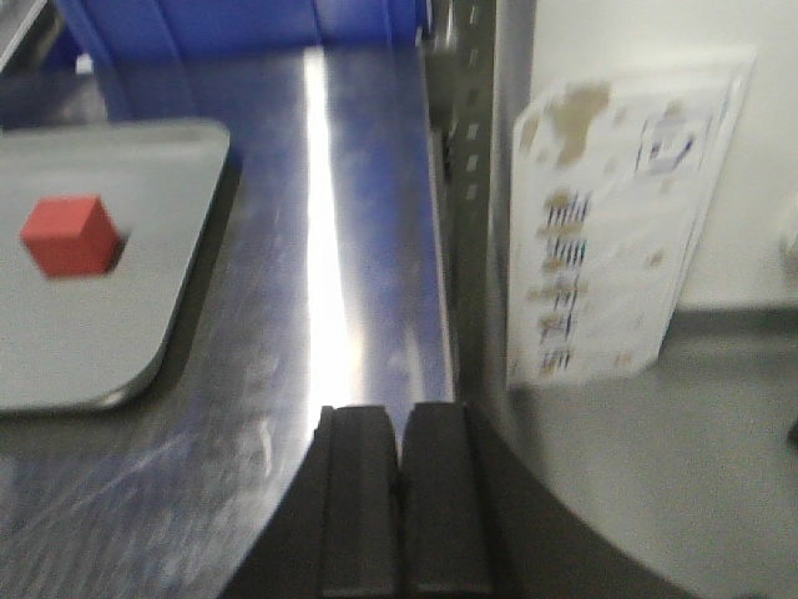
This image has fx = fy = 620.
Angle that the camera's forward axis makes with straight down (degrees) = 43
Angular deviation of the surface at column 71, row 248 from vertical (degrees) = 3
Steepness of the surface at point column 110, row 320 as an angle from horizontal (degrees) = 1
